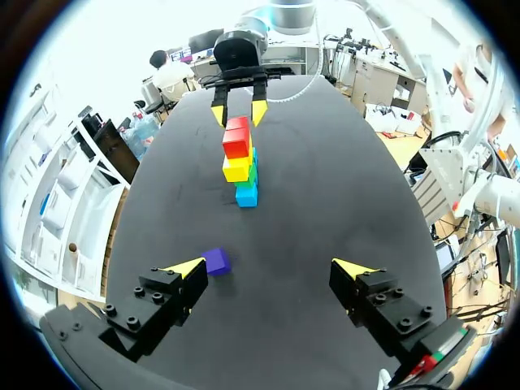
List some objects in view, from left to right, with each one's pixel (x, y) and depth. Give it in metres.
1. plastic water bottle: [129, 136]; 1.391 m
2. plastic water bottle: [145, 127]; 1.497 m
3. office chair: [155, 108]; 1.662 m
4. purple cube: [217, 262]; 0.213 m
5. yellow cube: [235, 170]; 0.226 m
6. red cube: [236, 142]; 0.207 m
7. red cube: [236, 123]; 0.230 m
8. blue cube: [244, 197]; 0.267 m
9. green cube: [252, 179]; 0.269 m
10. white desk: [301, 58]; 2.027 m

